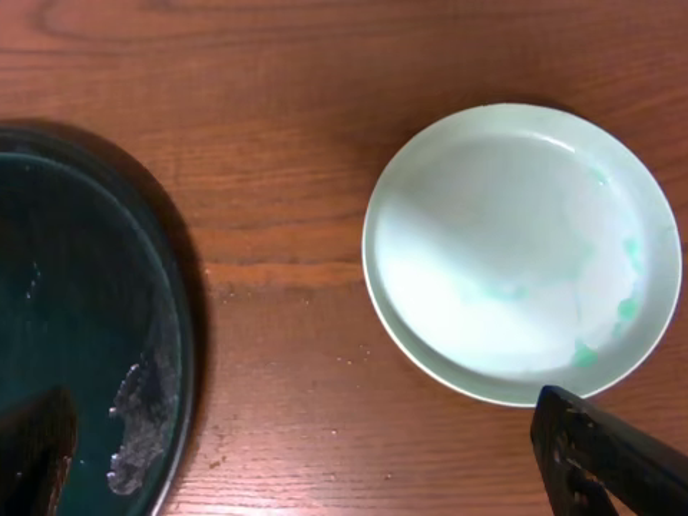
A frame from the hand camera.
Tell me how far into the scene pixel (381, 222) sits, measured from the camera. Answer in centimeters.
31.1 centimeters.

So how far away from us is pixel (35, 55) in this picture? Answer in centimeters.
35.1 centimeters.

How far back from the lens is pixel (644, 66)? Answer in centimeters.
34.4 centimeters.

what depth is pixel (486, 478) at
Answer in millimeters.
294 millimeters.

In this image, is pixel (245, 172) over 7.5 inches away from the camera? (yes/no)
Yes.

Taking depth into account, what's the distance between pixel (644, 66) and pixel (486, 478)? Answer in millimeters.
298 millimeters.

